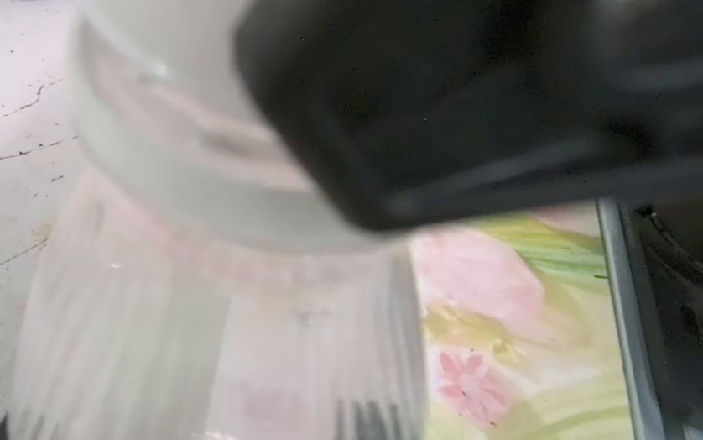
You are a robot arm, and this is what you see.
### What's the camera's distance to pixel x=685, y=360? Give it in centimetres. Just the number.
30.6

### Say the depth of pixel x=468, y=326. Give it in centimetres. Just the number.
29.3

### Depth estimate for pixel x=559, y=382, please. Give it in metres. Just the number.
0.291

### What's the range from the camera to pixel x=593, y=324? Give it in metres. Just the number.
0.318

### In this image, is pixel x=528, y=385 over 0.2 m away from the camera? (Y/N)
Y

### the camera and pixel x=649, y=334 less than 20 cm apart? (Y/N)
N

